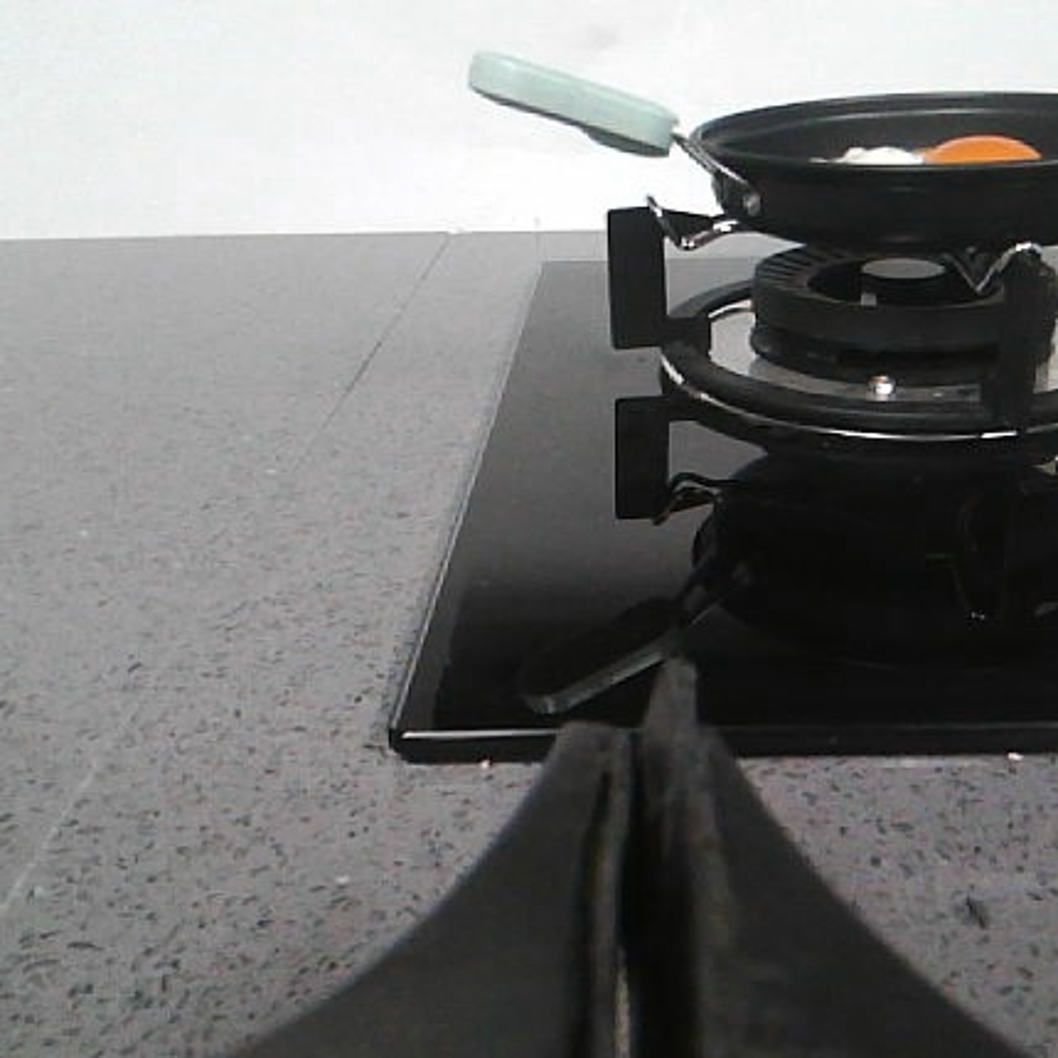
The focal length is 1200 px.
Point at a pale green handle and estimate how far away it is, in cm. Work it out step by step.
Location: (572, 102)
Endpoints: (470, 64), (675, 141)
Size in the image = √((675 - 470)² + (141 - 64)²) = 219 px
Physical size ≈ 6.4 cm
Distance = focal length × physical size / size in the image = 1200 × 6.4 / 219 = 35.1 cm
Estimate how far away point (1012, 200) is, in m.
0.34
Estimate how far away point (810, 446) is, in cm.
38.1
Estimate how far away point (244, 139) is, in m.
0.68
